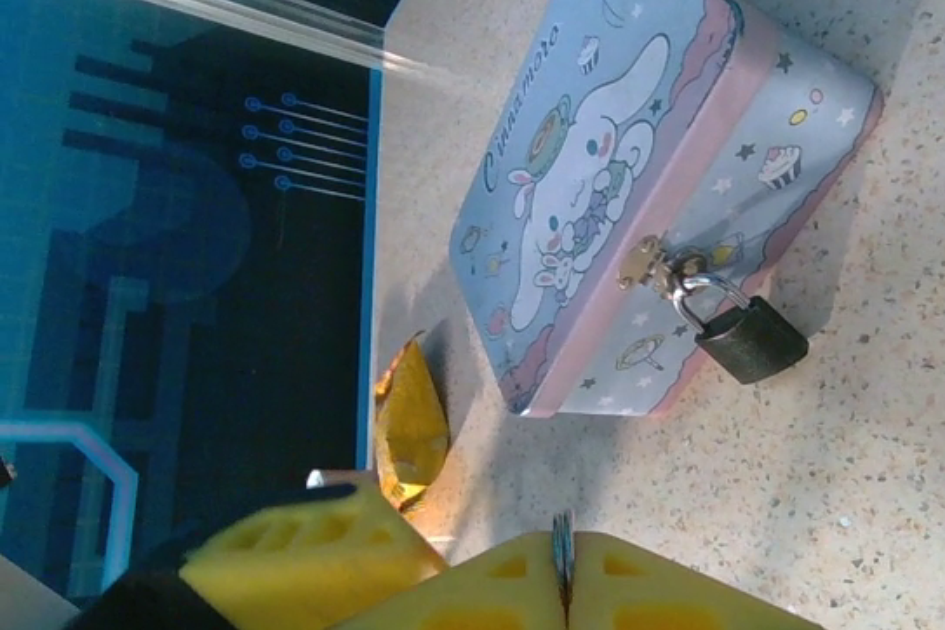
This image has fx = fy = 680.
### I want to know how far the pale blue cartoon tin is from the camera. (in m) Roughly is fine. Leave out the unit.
0.22

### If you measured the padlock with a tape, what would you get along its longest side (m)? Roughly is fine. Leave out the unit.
0.05

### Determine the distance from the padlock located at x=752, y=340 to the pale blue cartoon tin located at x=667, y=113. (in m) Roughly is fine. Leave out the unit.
0.09

